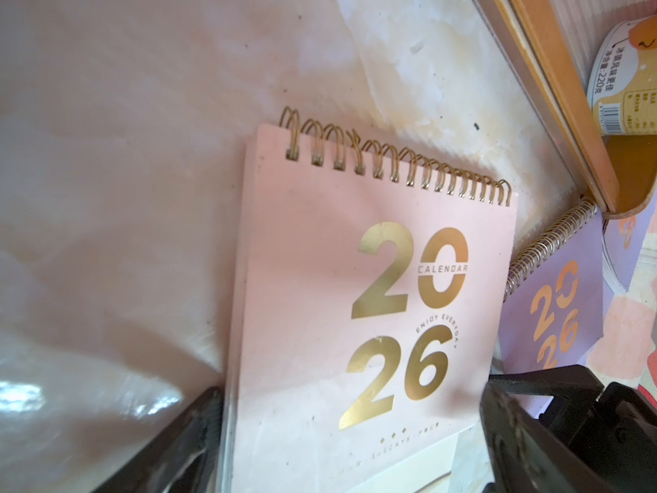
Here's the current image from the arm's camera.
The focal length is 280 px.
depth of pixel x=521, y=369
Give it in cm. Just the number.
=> 17.4
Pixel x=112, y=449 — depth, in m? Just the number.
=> 0.089
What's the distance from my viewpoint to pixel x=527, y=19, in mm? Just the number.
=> 110
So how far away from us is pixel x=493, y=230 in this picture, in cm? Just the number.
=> 12.8
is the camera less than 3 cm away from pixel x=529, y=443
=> No.
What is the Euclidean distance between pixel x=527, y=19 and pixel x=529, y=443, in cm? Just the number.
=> 14.8
